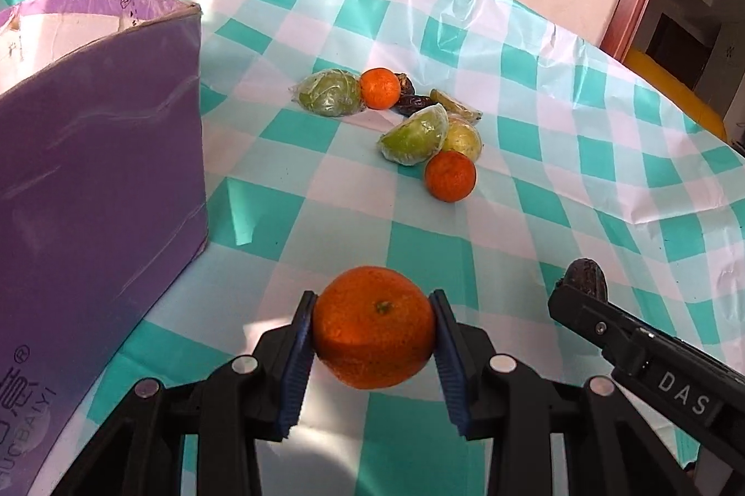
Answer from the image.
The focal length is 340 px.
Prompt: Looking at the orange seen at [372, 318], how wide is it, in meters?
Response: Approx. 0.037 meters

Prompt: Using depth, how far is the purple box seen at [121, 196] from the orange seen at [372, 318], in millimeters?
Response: Approx. 89 millimeters

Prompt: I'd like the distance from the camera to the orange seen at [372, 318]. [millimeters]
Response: Approx. 95 millimeters

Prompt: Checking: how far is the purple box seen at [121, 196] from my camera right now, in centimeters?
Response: Approx. 8.7 centimeters

